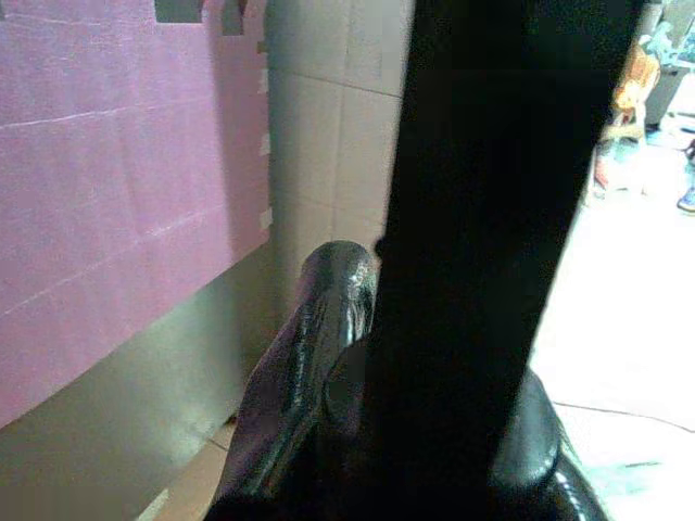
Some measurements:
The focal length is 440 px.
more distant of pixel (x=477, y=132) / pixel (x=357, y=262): pixel (x=357, y=262)
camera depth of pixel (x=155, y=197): 571 millimeters
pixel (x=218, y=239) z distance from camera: 714 millimeters
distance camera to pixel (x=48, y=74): 420 millimeters
